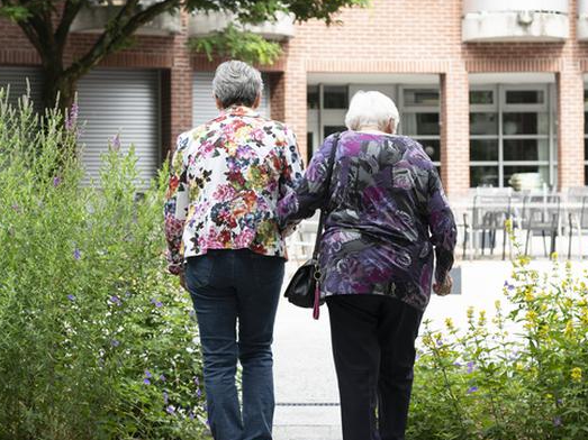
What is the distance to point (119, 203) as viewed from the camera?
685 cm

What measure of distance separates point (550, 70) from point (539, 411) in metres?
26.1

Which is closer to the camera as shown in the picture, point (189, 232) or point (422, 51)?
point (189, 232)

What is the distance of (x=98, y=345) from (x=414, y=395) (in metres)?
1.65

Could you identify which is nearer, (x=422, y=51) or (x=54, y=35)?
(x=54, y=35)

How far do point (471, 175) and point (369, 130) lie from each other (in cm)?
2776

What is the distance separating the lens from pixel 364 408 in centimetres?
570

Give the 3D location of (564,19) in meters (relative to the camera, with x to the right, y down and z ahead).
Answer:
(6.08, -4.51, 30.66)

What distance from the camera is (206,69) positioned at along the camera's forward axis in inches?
1160

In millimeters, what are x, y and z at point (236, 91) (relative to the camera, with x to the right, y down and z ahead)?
(-259, -580, 6135)

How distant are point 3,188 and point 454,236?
2222 mm

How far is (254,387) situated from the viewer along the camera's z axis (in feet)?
20.1

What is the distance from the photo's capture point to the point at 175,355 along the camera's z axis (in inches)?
286

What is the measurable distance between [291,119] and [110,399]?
2419 centimetres

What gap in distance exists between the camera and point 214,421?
6.12 meters

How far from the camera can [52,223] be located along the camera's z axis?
6137 mm

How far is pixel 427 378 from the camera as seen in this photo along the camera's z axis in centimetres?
679

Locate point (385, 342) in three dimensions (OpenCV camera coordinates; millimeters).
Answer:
(389, 526, 5868)

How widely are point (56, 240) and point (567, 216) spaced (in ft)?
53.7

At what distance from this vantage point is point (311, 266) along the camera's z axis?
19.7 ft

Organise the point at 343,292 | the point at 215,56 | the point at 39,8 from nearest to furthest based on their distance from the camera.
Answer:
the point at 343,292 < the point at 39,8 < the point at 215,56

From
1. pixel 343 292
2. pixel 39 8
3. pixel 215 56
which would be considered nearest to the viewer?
pixel 343 292
